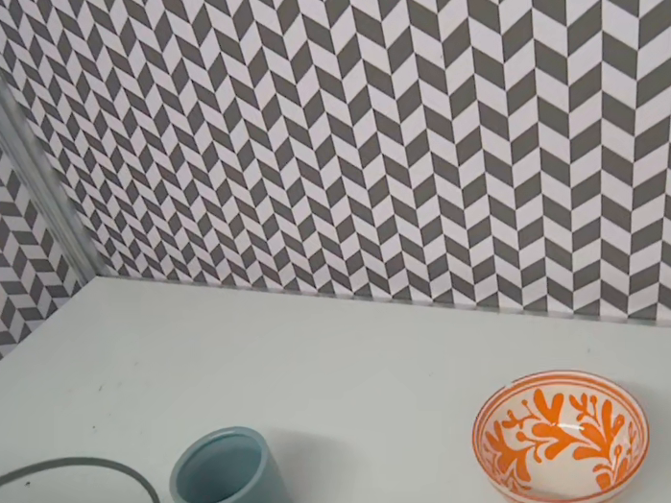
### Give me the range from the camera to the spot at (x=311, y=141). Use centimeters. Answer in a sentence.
The z-distance from the camera to the spot at (x=311, y=141) is 65.1 centimeters.

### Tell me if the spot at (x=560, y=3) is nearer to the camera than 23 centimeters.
no

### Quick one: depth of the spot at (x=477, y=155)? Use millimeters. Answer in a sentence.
The camera sees the spot at (x=477, y=155) at a depth of 581 millimeters.

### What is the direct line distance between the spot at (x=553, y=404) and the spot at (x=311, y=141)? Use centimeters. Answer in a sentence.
The estimated distance from the spot at (x=311, y=141) to the spot at (x=553, y=404) is 33.2 centimeters.

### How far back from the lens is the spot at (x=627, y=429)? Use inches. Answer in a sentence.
The spot at (x=627, y=429) appears at a camera distance of 16.5 inches.

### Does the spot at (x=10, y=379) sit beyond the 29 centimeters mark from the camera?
yes

